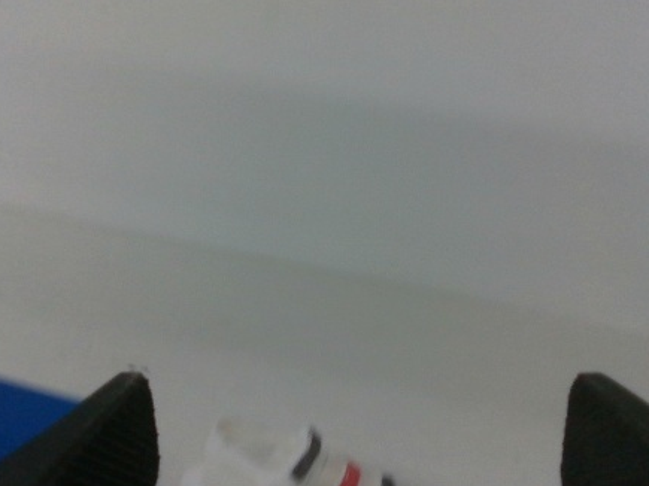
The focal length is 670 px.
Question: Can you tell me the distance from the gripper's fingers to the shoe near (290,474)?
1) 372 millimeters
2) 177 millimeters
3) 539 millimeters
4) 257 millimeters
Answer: 4) 257 millimeters

